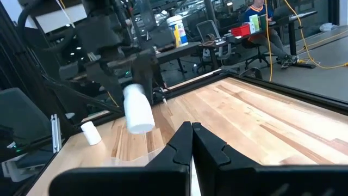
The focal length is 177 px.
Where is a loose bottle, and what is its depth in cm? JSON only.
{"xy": [91, 132], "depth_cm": 58.6}
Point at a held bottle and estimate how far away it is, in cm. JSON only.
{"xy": [137, 111], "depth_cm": 24.0}
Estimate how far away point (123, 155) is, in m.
0.470
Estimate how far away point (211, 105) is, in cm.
58.4
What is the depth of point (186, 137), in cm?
8.2
